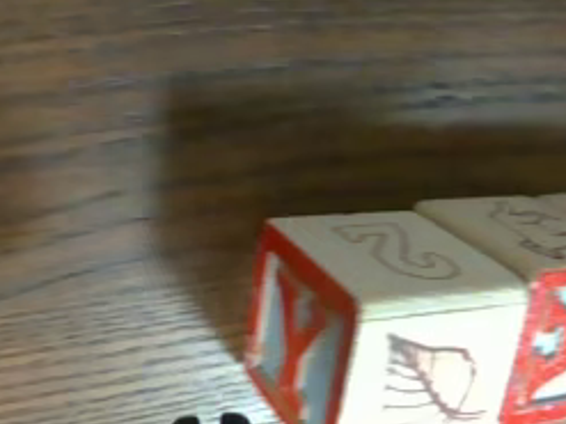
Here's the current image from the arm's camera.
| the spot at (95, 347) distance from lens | 11.9 centimetres |
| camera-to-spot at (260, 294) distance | 12.7 centimetres |
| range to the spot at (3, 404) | 11.5 centimetres |
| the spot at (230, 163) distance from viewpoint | 11.9 centimetres |
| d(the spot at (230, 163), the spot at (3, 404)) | 5.3 centimetres |
